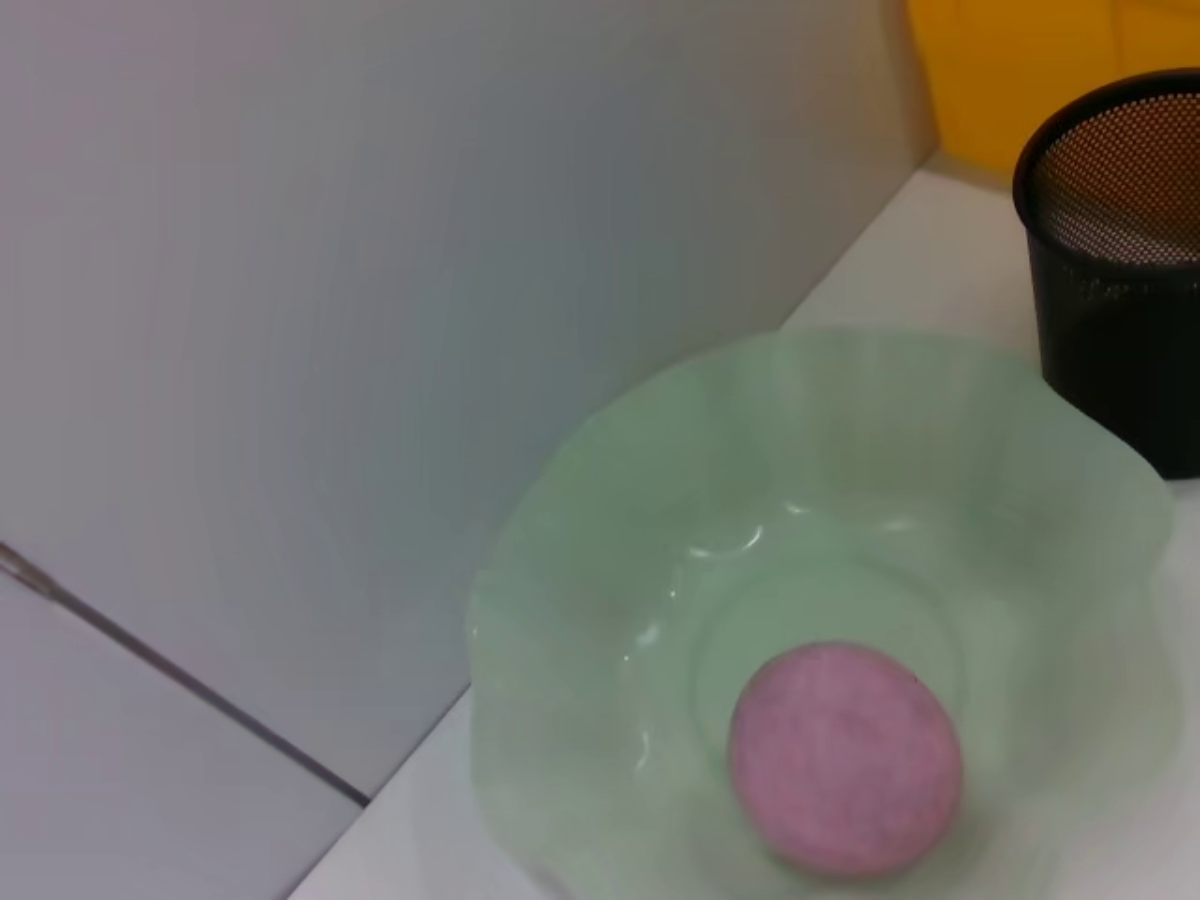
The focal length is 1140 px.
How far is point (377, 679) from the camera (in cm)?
40.6
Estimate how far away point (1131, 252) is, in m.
0.380
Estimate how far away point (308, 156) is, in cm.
30.4
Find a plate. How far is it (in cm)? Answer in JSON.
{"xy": [563, 621], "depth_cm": 40.0}
